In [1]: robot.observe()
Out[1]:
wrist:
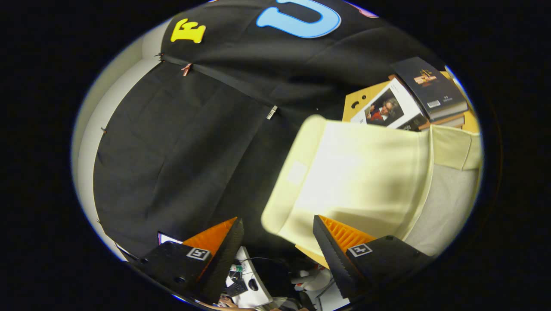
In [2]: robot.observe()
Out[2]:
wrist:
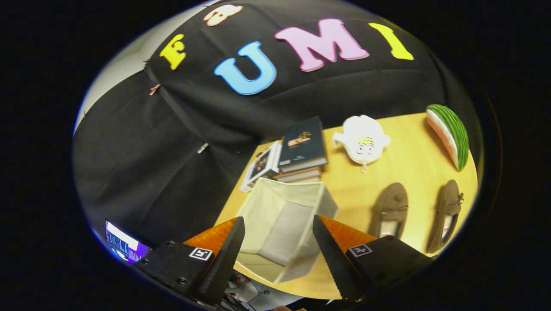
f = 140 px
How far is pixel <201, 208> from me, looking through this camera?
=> approximately 35.8 inches
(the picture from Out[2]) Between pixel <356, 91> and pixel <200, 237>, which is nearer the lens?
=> pixel <200, 237>
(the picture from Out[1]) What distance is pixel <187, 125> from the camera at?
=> approximately 28.0 inches
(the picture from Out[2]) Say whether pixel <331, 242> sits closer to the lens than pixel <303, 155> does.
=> yes
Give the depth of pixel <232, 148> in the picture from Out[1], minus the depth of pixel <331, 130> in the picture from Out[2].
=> 6.5 inches
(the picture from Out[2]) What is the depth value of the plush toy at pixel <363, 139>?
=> approximately 15.0 inches
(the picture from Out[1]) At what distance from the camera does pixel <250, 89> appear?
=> approximately 32.4 inches
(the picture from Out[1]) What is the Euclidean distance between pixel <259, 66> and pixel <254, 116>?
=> approximately 14.4 inches
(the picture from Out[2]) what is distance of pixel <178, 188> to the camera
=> approximately 33.1 inches
